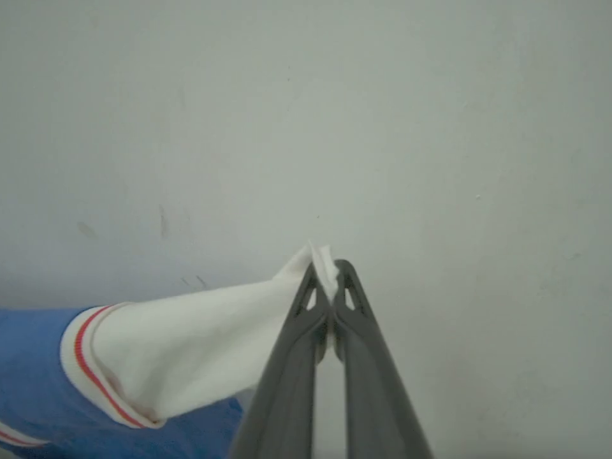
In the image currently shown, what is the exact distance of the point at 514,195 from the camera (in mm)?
200

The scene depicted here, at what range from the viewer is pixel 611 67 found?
16.1cm

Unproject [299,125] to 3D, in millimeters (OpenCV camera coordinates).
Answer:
(-4, -64, 194)

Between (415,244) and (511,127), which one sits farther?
(415,244)

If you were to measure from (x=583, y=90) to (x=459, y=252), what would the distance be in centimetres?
12.4

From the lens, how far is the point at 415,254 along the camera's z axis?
0.745ft

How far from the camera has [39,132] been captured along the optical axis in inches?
8.32

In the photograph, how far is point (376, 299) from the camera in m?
0.249

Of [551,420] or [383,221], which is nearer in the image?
[383,221]

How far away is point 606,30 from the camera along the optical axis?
6.04 inches

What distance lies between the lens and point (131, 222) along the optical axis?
23.6 cm

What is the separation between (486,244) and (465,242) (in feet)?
0.052

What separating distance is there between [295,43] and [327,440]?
37.9 centimetres

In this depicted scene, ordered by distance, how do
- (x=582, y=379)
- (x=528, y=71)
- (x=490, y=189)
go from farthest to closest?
(x=582, y=379), (x=490, y=189), (x=528, y=71)

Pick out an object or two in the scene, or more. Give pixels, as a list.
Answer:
- striped band [79,356]

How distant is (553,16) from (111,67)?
0.822ft

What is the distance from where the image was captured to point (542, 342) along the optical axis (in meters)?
0.256

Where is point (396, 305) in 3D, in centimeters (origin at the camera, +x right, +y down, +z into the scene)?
(7.3, 6.2, 25.0)
